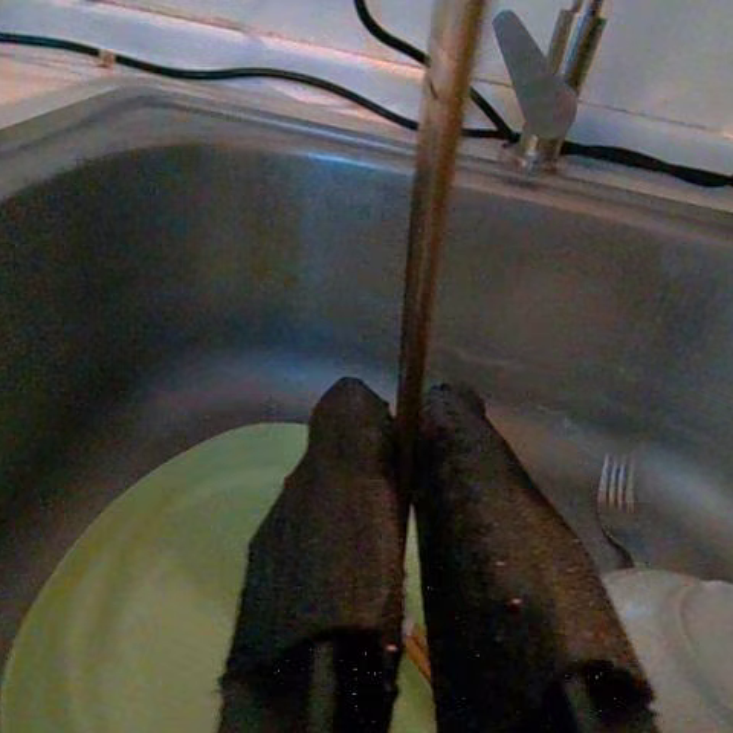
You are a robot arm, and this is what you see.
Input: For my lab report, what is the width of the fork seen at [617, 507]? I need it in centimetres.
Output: 2.8
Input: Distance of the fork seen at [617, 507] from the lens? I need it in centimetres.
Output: 40.5
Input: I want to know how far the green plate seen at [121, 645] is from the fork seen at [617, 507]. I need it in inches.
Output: 12.3
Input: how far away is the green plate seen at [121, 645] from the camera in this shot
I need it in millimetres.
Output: 251
